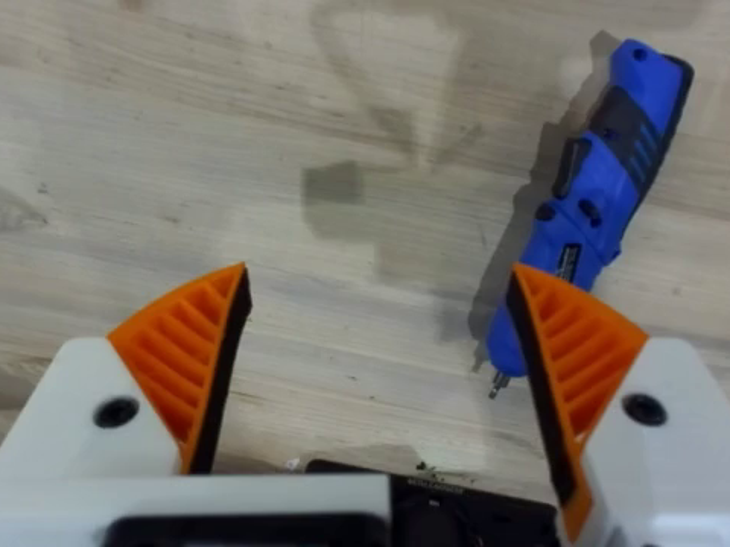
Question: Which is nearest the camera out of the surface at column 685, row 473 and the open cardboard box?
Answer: I don't see the open cardboard box anywhere in the frame.

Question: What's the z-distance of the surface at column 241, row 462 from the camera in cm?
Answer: Maybe 43.4 cm.

